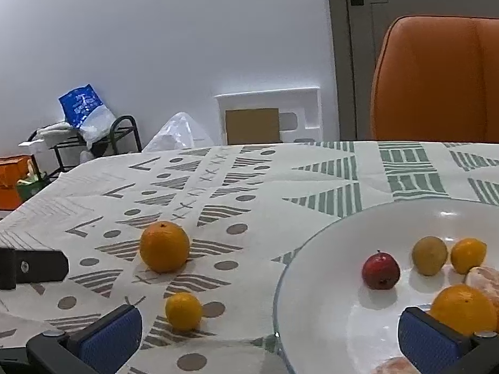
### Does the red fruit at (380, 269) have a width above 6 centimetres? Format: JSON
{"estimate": false}

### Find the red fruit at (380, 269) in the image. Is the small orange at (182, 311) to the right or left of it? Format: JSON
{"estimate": "left"}

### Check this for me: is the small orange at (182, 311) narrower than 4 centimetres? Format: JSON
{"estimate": true}

